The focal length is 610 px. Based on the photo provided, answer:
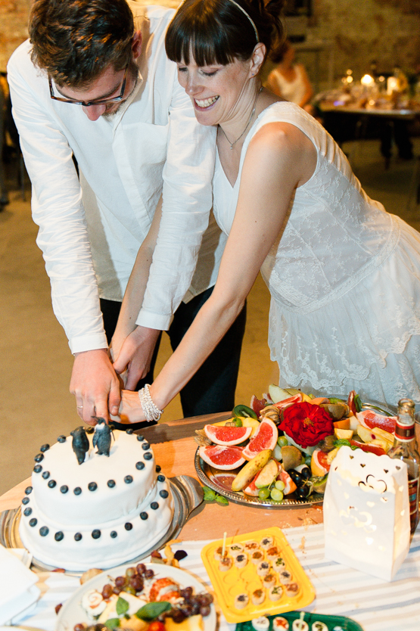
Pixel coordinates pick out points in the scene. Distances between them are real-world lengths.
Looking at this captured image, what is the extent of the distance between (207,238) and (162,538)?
1061 mm

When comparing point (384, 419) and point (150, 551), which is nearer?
point (150, 551)

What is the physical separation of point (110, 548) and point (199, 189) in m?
0.96

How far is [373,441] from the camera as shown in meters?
1.32

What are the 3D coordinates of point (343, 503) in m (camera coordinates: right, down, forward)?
(0.23, 0.33, 1.09)

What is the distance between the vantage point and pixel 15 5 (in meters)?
9.74

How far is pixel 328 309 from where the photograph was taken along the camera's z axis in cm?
178

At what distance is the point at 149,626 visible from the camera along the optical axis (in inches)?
37.5

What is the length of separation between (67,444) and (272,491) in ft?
1.40

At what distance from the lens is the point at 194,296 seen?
1.99 meters

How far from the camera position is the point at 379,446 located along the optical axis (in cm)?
130

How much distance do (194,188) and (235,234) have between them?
0.94 feet

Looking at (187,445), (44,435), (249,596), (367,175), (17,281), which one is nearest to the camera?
(249,596)

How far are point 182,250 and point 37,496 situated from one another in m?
0.79

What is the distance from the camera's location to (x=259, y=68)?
1.54 metres

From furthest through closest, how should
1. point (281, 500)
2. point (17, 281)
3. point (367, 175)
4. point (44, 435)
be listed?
point (367, 175)
point (17, 281)
point (44, 435)
point (281, 500)

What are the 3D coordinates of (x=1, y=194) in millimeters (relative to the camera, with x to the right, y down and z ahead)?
(-2510, -1452, 7310)

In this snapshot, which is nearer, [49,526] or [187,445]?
[49,526]

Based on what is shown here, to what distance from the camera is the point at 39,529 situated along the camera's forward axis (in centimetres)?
113

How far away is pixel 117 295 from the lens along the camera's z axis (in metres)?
2.03

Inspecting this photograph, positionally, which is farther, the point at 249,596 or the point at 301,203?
the point at 301,203

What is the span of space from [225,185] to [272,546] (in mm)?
978

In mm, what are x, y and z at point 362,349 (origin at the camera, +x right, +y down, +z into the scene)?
(441, 97, 1774)
